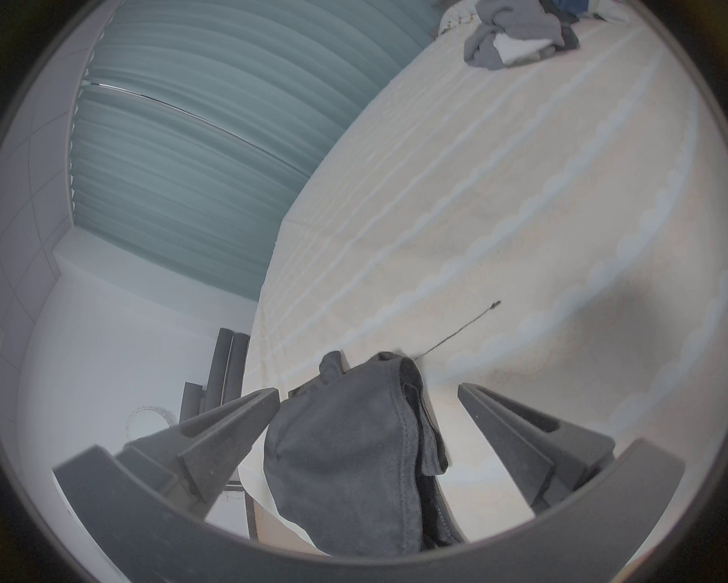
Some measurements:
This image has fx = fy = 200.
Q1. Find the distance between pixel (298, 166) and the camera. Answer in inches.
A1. Approximately 48.2 inches.

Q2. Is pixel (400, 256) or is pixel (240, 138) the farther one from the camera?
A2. Pixel (240, 138).

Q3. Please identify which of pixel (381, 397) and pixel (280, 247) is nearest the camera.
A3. Pixel (381, 397).

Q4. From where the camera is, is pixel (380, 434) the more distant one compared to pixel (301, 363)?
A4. No.

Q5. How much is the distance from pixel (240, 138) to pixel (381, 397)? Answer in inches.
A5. Approximately 64.5 inches.

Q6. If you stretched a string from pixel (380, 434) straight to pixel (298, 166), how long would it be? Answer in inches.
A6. Approximately 61.5 inches.

